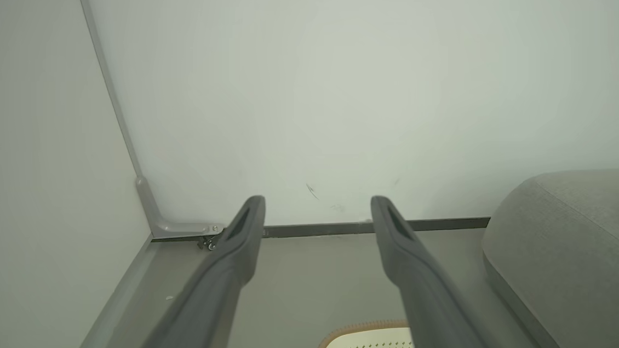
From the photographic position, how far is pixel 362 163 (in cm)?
83.7

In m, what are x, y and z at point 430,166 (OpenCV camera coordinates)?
(0.395, -0.026, 0.847)

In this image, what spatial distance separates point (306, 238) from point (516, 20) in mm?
873

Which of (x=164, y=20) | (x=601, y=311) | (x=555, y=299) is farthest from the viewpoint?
(x=164, y=20)

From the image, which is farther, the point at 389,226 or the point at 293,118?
the point at 293,118

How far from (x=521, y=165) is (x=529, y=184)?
34.3 cm

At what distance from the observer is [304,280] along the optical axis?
77.2 centimetres

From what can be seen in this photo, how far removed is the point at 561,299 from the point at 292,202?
28.04 inches

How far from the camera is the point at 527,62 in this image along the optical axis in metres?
0.70

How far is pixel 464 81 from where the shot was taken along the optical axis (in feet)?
2.38

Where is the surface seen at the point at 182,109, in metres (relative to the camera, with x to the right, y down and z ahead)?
(-0.349, -0.176, 0.751)

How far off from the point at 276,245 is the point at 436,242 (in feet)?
1.84

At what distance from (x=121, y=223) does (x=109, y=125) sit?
10.16 inches

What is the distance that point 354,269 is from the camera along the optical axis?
803mm

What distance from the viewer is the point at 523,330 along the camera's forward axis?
1.970ft

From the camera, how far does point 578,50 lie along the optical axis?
0.68 metres

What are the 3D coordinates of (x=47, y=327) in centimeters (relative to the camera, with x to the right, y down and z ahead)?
(-48.3, 28.2, 47.2)

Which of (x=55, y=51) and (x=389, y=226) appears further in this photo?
(x=55, y=51)

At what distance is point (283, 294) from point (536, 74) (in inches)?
37.41

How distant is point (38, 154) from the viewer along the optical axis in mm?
493

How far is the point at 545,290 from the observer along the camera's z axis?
49.0cm

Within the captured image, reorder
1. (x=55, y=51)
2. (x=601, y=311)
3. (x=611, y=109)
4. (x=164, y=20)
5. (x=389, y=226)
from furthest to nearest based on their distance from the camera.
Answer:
(x=611, y=109) → (x=164, y=20) → (x=55, y=51) → (x=601, y=311) → (x=389, y=226)

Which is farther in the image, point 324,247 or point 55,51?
point 324,247
